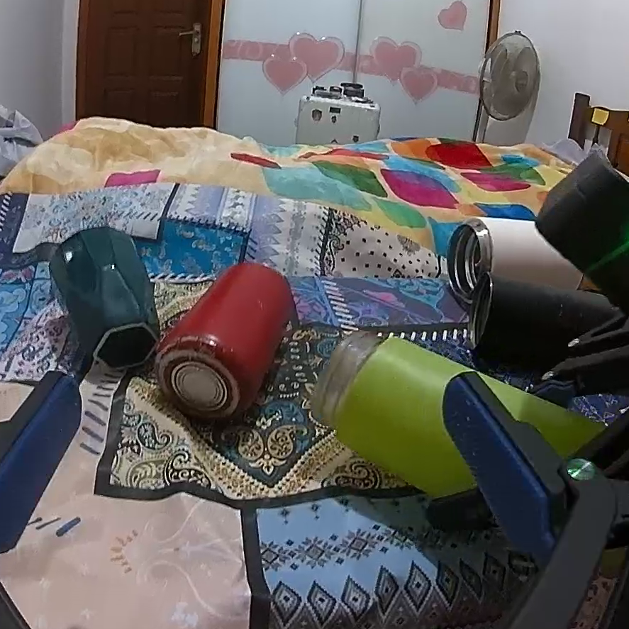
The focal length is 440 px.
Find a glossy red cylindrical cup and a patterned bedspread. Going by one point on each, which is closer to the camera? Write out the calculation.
Glossy red cylindrical cup: at (216, 358), depth ≈ 21.5 cm
Patterned bedspread: at (247, 566), depth ≈ 14.6 cm
Comparison: 14.6 < 21.5
Closer to the camera: patterned bedspread
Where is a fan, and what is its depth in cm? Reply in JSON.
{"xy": [508, 73], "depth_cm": 160.0}
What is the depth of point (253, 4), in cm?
193.4
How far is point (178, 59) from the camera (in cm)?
253.8
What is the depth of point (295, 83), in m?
2.107
